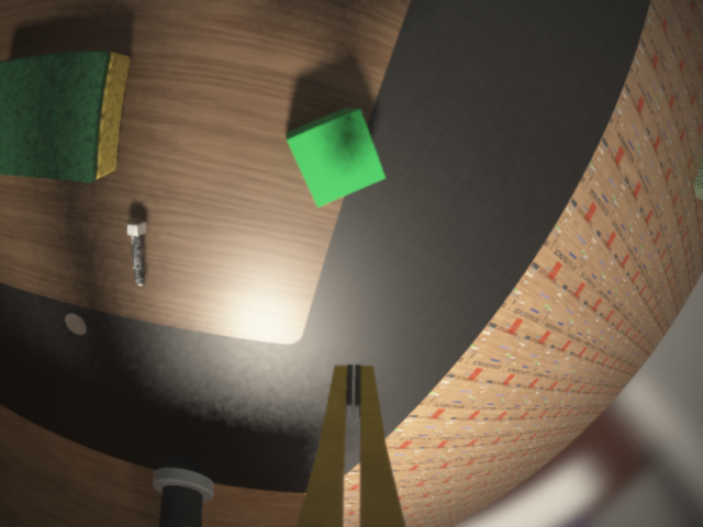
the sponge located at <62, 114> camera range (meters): 0.101
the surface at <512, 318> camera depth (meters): 1.224
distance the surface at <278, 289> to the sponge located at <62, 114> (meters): 0.180
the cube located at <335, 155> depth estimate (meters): 0.144
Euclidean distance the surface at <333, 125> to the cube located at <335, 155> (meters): 0.014
